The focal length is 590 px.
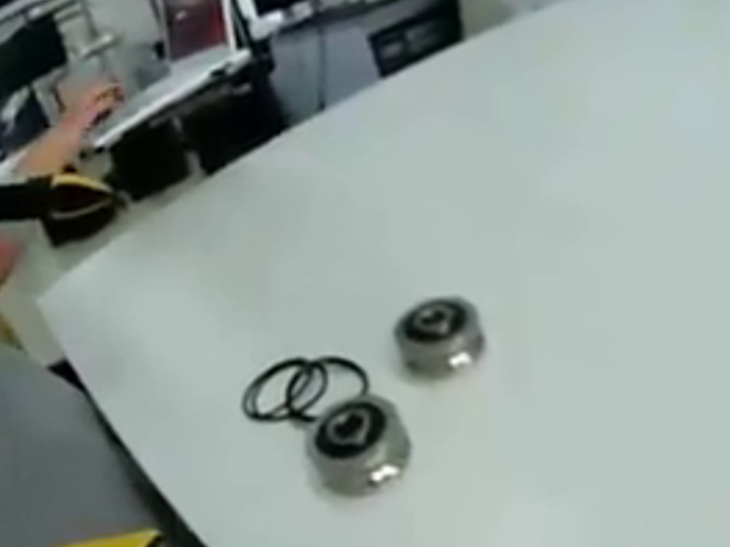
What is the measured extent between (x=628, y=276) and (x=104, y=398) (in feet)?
1.10

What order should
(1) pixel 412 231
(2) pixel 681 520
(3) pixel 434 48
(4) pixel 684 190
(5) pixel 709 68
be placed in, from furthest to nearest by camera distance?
(3) pixel 434 48, (5) pixel 709 68, (1) pixel 412 231, (4) pixel 684 190, (2) pixel 681 520

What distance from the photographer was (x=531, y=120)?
0.53 meters

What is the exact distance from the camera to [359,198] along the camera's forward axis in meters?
0.50

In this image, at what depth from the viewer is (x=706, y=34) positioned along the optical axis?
62.9 centimetres

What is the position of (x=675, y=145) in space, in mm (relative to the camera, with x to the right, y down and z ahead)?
(233, -98, 392)

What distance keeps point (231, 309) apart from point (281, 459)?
16.2 centimetres

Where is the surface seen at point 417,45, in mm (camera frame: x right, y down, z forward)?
(194, -928, 2268)

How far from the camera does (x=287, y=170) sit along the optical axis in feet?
2.09

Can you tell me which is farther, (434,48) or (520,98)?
(434,48)

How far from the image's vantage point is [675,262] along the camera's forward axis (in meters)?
0.28

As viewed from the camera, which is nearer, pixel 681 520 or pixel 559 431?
pixel 681 520

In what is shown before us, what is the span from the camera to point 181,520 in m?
0.26

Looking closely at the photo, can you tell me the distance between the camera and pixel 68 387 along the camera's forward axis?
0.40 metres

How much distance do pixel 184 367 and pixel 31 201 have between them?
0.549 feet

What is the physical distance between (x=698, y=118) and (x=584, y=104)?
0.12m

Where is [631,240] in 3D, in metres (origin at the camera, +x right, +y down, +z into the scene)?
(0.153, -0.019, 0.313)

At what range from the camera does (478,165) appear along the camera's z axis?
47.4cm

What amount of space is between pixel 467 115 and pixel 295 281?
300 millimetres

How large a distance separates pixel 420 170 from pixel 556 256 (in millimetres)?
206

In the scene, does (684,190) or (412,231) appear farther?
(412,231)

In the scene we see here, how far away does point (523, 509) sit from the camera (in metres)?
0.20

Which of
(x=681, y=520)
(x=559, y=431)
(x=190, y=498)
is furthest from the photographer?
(x=190, y=498)
